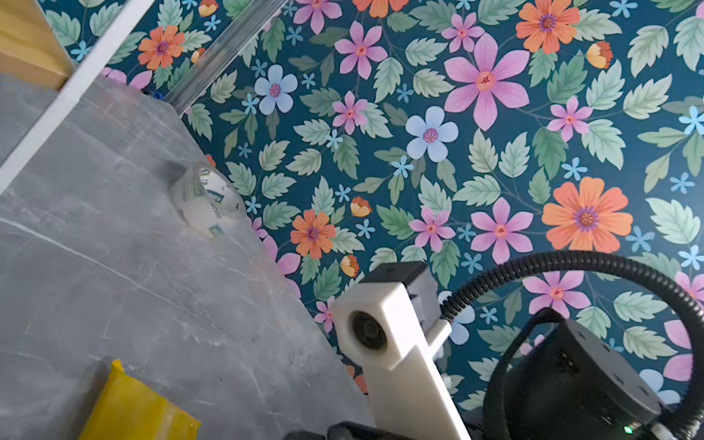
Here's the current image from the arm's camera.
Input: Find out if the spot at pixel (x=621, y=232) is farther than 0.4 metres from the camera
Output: Yes.
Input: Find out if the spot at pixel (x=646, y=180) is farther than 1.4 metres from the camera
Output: No.
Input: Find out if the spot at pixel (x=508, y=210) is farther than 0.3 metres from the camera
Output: Yes.
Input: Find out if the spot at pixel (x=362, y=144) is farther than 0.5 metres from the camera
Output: Yes.
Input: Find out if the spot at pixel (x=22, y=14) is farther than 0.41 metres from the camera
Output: No.
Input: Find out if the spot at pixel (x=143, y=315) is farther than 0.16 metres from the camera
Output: Yes.
